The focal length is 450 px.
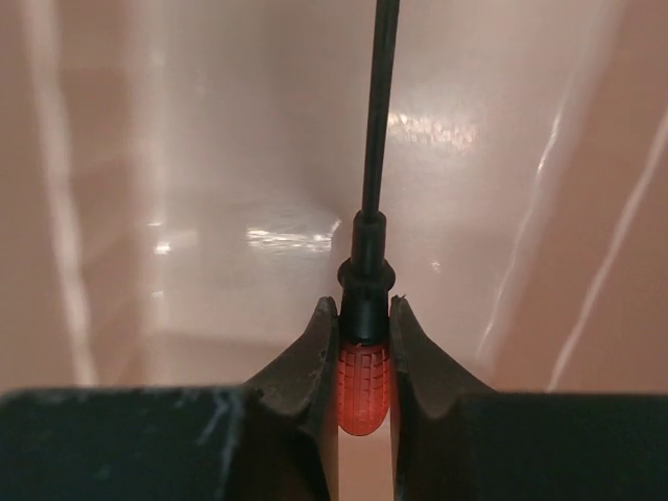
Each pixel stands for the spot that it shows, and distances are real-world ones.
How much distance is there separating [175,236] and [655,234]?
0.177 metres

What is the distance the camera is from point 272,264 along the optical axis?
0.646 ft

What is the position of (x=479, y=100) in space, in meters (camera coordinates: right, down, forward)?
(0.057, -0.058, 0.170)

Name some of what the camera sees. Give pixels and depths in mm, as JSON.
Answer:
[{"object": "pink bin floor", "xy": [190, 209], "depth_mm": 186}, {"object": "red handle", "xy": [362, 384], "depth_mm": 131}, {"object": "thin dark shaft", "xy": [380, 115], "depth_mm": 116}]

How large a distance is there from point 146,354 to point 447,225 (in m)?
0.144

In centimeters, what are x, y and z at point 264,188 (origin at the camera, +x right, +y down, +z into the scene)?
(-2.7, -2.5, 18.3)

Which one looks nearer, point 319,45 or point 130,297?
point 319,45

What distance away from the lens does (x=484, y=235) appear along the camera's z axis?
193mm

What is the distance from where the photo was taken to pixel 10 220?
12.6cm

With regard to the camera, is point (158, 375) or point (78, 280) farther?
point (158, 375)

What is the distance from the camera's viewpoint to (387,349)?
129mm

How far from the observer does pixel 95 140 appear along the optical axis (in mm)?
155

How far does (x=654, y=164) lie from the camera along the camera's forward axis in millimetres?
139

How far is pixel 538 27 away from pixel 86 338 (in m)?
0.200

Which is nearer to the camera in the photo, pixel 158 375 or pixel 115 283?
pixel 115 283

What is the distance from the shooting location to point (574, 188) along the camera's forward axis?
6.80 inches

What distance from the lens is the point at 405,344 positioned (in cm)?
10.1

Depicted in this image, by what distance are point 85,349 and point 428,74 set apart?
160 mm
